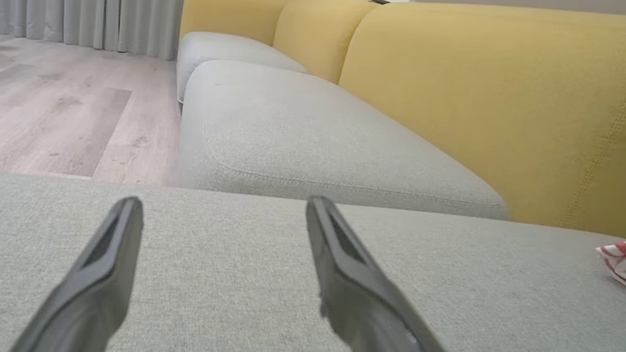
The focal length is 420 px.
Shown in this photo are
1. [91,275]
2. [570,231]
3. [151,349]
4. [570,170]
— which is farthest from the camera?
[570,170]

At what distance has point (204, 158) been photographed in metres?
0.674

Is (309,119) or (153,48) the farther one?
(153,48)

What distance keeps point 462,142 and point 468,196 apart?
302mm

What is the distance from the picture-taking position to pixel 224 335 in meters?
0.243

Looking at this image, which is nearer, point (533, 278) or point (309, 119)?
point (533, 278)

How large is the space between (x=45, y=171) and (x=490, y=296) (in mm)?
1202

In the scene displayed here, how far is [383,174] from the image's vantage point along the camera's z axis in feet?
2.388

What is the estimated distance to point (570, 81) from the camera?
0.821 metres

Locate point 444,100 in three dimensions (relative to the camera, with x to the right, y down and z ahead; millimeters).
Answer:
(317, -187, 1121)

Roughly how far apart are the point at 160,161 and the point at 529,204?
1078 mm

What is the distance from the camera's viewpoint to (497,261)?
436 mm

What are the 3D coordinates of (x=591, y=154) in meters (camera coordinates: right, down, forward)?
(0.450, -0.036, 0.783)

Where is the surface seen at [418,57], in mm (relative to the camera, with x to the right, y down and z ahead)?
(288, -334, 1261)

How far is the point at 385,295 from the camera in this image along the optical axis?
78 millimetres

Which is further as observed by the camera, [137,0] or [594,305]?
[137,0]

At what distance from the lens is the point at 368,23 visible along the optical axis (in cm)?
160.3

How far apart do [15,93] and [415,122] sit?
171.8cm

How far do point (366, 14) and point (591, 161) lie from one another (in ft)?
3.610

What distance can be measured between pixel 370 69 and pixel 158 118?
3.165ft

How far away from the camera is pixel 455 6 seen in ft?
4.167

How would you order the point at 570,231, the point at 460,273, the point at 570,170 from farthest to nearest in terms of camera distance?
the point at 570,170 → the point at 570,231 → the point at 460,273

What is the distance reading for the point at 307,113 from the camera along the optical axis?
930 millimetres
